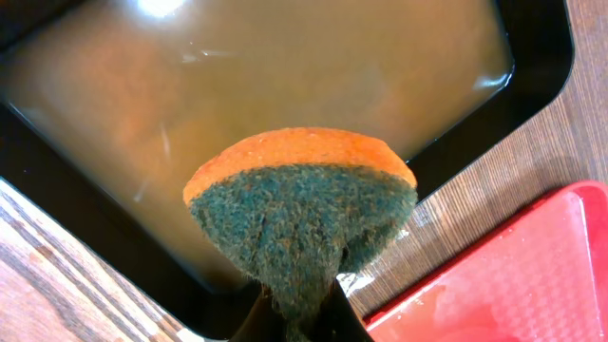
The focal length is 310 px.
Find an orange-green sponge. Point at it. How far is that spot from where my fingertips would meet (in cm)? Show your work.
Where the fingertips would meet: at (301, 281), depth ≈ 9.5 cm
Orange-green sponge: at (303, 205), depth ≈ 6.8 cm
Forward = object depth - fingertip depth = 6.8 - 9.5 = -2.7 cm
Right of the fingertips ≈ 0.1 cm
Down from the fingertips ≈ -2.6 cm
Distance = √(forward² + right² + down²) = √((-2.7)² + 0.1² + (-2.6)²) = 3.7 cm
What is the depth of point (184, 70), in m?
0.160
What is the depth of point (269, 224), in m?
0.070
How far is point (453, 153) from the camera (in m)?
0.194
